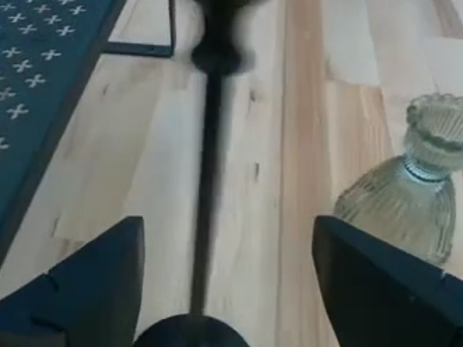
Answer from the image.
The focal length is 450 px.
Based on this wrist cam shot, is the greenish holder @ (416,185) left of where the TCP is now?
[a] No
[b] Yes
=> a
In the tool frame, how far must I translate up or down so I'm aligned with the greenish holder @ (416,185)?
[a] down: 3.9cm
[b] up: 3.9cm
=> a
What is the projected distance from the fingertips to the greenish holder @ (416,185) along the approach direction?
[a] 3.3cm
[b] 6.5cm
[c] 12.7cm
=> c
